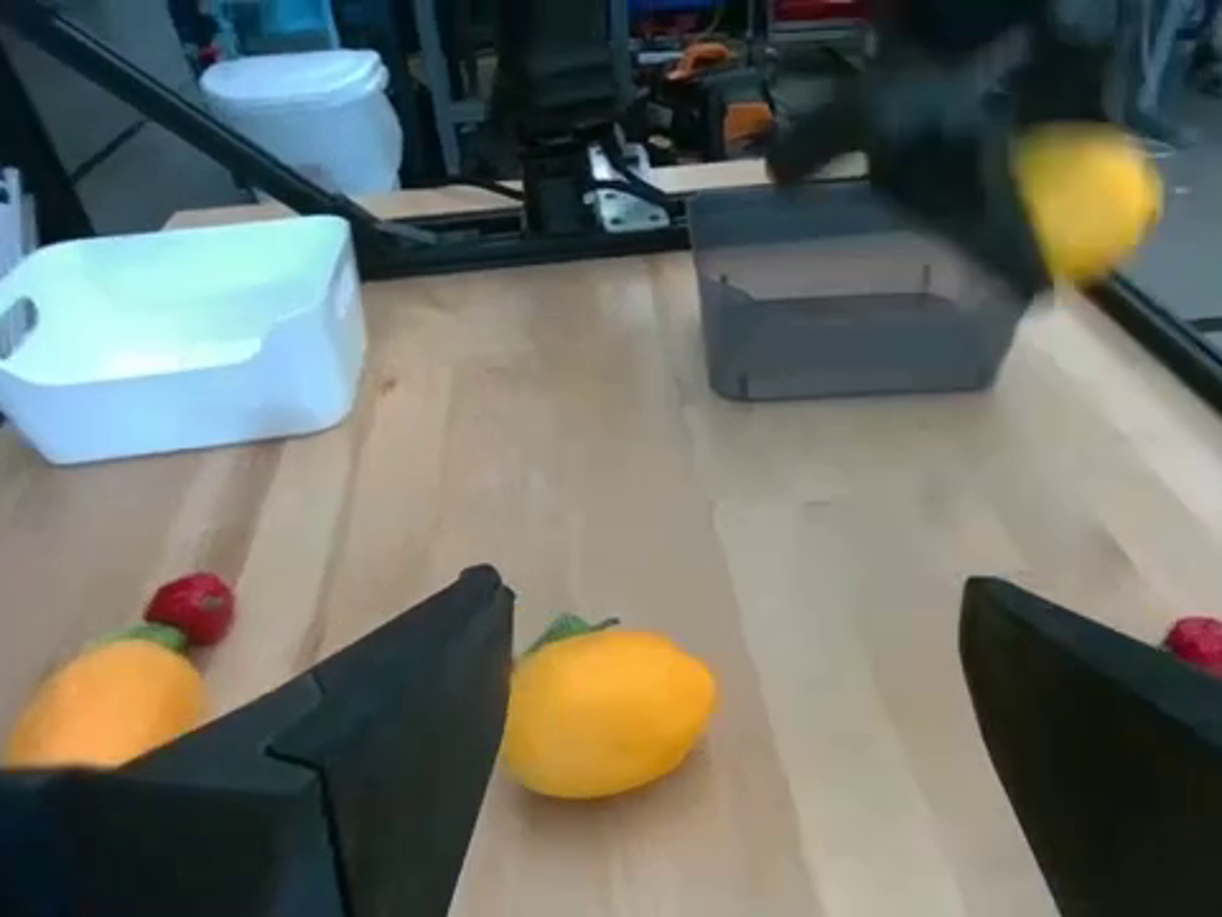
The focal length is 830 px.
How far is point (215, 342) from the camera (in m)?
0.559
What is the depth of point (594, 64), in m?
0.573
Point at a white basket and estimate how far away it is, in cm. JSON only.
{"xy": [161, 342], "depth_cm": 55.3}
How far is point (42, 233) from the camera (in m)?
0.577
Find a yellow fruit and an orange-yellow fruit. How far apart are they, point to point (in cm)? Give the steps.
Yellow fruit: at (612, 696), depth: about 28.0 cm
Orange-yellow fruit: at (115, 704), depth: about 28.7 cm
Offset across the image: about 17.5 cm
Depth offset = 28.7 - 28.0 = 0.7 cm
Straight-line distance = sqrt(offset across the image^2 + depth offset^2) = sqrt(17.5^2 + 0.7^2) = 17.5 cm
